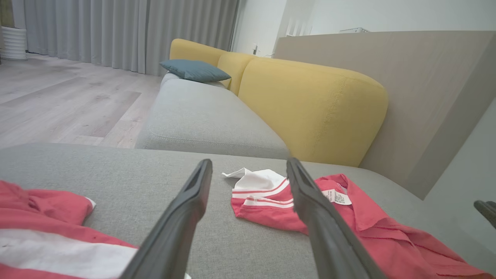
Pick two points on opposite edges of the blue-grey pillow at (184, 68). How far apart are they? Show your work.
True size ≈ 65.5 cm
Opposite edges: (159, 63), (230, 77)
Apparent size = sqrt((230 - 159)^2 + (77 - 63)^2) = 72 px
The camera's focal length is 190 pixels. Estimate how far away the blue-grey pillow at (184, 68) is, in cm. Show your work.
Depth = focal length * true size / apparent size = 190 * 65.5 / 72 = 172.8 cm
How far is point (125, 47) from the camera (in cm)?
296.6
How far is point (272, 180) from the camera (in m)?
0.392
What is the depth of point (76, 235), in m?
0.182
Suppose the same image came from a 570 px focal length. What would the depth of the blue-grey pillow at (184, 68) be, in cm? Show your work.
Depth = focal length * true size / apparent size = 570 * 65.5 / 72 = 518.5 cm
